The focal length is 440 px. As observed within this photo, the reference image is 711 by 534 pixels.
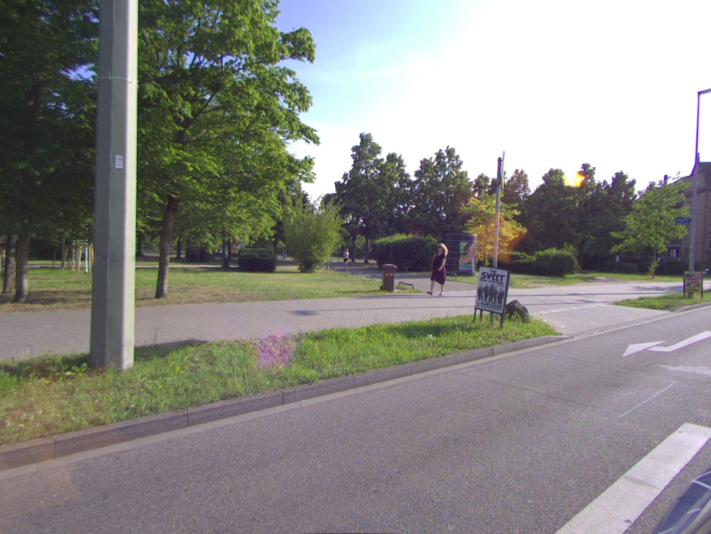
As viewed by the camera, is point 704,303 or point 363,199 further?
point 363,199

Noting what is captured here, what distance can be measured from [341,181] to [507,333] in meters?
41.0

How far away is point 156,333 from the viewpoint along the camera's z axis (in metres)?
6.76

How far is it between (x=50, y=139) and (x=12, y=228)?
1.84m

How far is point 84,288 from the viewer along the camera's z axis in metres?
13.2

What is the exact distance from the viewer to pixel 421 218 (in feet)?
157

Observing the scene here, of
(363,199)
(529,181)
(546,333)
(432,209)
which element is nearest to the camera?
(546,333)

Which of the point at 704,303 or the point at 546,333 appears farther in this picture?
the point at 704,303

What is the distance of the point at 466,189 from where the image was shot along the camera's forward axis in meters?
49.0

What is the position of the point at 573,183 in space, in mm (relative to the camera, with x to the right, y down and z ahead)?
(27390, -10066, 55611)

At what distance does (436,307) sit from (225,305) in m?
5.22

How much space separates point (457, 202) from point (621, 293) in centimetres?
3095

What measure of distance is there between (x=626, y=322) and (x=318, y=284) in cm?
1019

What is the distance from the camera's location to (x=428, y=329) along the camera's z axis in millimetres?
8302

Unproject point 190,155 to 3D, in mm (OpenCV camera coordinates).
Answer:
(-3652, -2379, 9721)

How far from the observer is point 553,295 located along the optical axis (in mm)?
16589

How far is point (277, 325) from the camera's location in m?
8.04

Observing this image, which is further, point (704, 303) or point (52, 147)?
point (704, 303)

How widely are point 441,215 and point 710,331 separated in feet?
130

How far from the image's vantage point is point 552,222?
178ft

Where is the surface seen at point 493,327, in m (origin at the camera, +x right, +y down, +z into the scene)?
(2.71, 1.14, 8.73)

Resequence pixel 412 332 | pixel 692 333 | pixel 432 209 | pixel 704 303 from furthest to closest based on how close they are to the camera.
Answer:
pixel 432 209
pixel 704 303
pixel 692 333
pixel 412 332

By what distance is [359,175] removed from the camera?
5076 centimetres
